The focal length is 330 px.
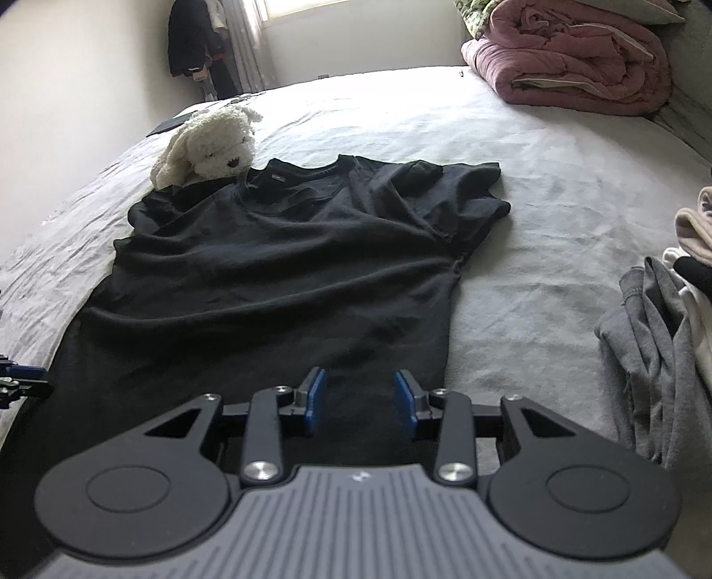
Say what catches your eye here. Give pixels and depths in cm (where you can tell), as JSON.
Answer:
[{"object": "white plush dog", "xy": [209, 145], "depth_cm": 48.0}, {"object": "grey garment", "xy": [645, 356]}, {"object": "black T-shirt", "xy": [284, 267], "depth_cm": 29.6}]

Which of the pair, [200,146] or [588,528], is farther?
[200,146]

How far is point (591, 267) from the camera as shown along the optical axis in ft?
0.764

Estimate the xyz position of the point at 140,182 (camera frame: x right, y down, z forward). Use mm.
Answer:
(-530, -277, 646)

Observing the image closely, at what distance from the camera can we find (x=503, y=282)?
0.796ft

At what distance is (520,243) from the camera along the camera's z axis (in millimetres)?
269

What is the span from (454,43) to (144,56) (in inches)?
86.67

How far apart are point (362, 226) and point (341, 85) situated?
976 mm

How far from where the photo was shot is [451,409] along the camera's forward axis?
0.278 feet

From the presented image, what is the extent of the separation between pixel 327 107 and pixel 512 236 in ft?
2.249

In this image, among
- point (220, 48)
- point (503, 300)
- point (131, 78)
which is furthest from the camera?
point (220, 48)

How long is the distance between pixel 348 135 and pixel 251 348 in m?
0.461

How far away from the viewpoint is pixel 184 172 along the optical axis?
21.17 inches

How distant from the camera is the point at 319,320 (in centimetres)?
24.3

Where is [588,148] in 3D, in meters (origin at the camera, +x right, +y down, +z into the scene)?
(0.364, -0.236, 0.393)

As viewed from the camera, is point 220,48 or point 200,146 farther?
point 220,48

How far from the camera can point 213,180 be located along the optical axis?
435 mm

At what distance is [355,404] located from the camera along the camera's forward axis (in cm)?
18.8
